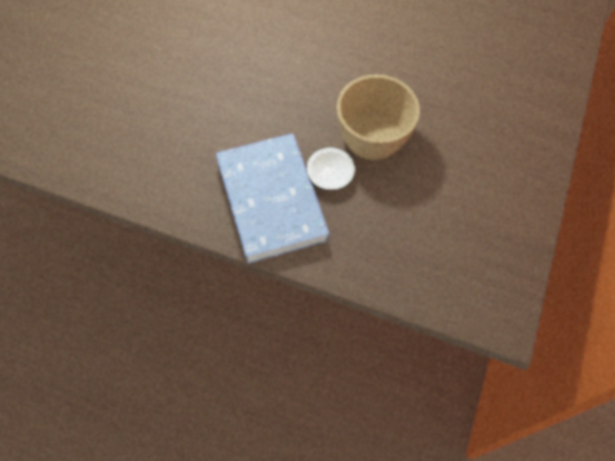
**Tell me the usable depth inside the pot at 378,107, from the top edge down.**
8.3 centimeters

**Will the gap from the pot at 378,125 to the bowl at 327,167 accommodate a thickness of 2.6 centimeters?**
no

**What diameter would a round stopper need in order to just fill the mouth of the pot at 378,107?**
13.3 centimeters

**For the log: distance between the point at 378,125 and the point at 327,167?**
13.0 centimeters

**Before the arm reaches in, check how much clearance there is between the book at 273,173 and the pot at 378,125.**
8.2 centimeters

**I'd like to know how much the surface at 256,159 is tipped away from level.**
0 deg

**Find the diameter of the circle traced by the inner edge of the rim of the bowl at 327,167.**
7.1 centimeters

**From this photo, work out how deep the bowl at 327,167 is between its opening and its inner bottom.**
2.0 centimeters

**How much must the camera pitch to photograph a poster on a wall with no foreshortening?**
65 deg

